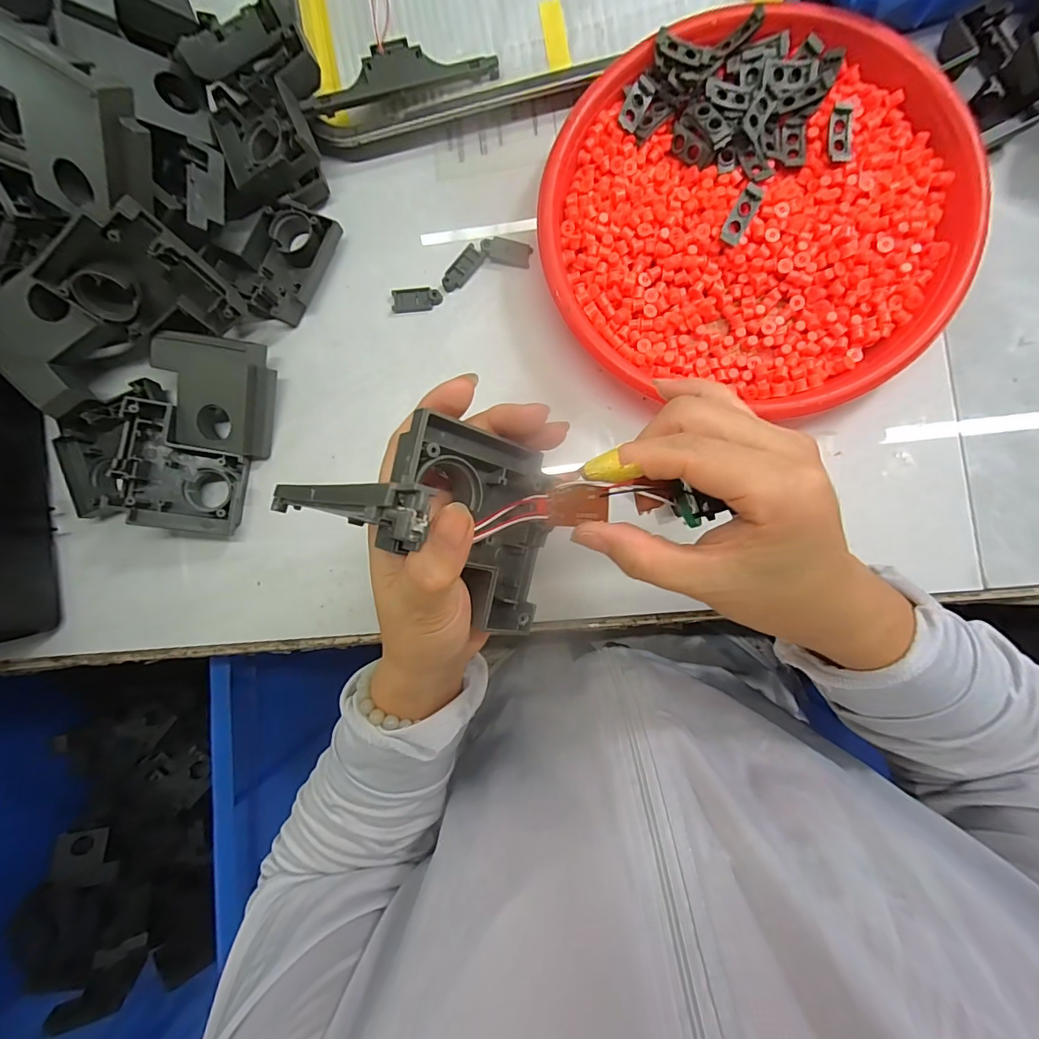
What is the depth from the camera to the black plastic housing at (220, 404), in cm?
31.4
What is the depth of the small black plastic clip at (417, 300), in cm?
32.5
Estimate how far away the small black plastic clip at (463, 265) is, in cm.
32.2
